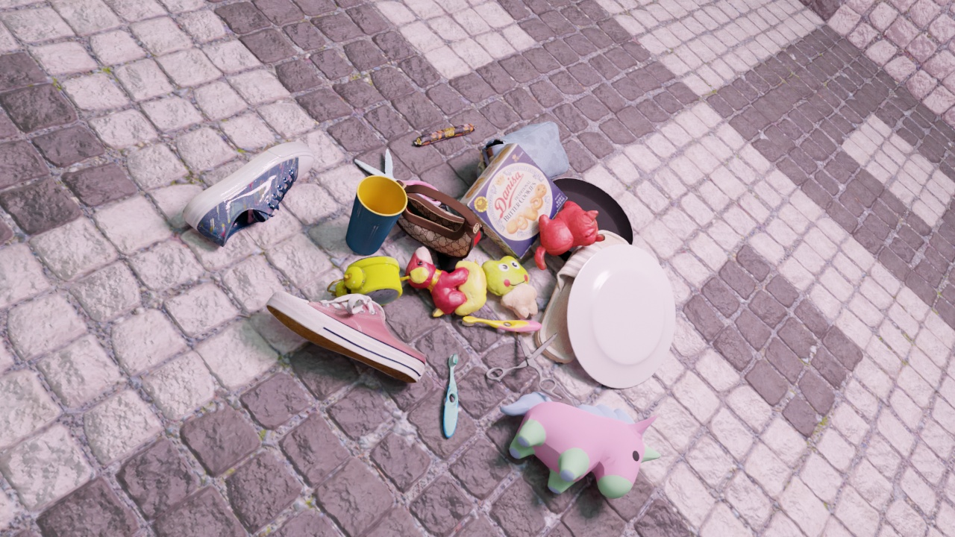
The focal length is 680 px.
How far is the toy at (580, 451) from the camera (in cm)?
100.5
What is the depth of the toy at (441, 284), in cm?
109.1
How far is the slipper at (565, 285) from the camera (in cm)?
117.4
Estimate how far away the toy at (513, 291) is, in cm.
115.2
